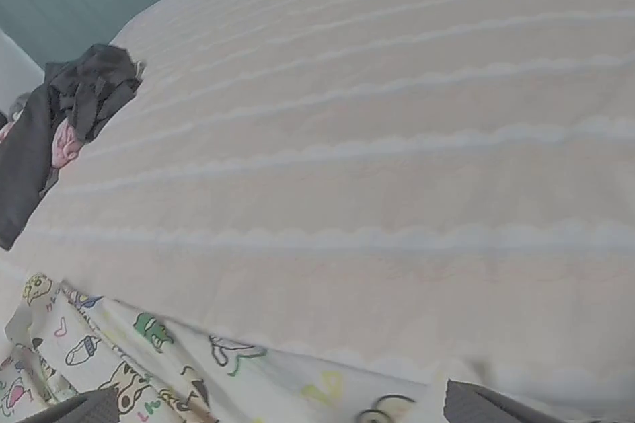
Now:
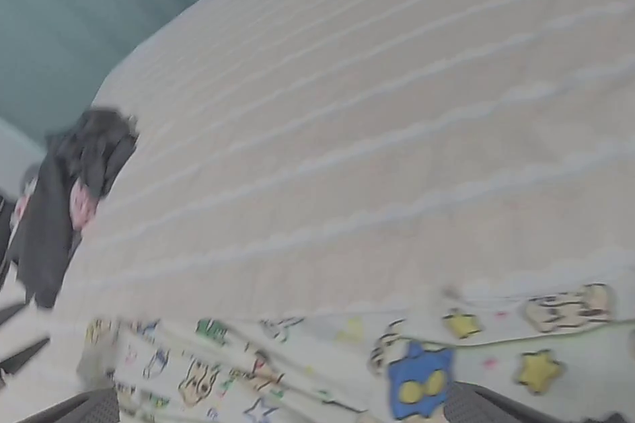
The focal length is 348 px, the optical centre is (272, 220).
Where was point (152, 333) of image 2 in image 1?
[88, 311]
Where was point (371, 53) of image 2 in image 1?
[423, 38]
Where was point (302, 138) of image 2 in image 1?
[318, 118]
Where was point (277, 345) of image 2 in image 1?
[223, 378]
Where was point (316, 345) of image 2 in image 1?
[272, 397]
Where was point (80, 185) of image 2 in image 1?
[68, 123]
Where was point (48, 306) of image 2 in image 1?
[5, 247]
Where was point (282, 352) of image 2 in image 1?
[228, 389]
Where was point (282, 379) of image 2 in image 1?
out of view
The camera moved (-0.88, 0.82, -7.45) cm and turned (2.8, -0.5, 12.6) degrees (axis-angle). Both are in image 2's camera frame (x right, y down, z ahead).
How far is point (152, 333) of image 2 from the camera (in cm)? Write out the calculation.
In image 1: (88, 311)
Lens distortion: too large to triangulate
Estimated depth ~ 35.1 cm
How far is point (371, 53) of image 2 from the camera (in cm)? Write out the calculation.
In image 1: (423, 38)
Lens distortion: too large to triangulate
Estimated depth ~ 38.6 cm
